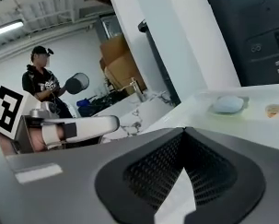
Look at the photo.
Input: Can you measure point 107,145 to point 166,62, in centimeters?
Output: 57.5 cm
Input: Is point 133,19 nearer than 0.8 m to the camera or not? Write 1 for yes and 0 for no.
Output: 0
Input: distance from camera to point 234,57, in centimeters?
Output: 54.3 cm
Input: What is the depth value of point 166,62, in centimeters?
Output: 59.7 cm
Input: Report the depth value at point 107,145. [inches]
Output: 3.7 in
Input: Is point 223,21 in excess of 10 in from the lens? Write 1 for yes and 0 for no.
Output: 1
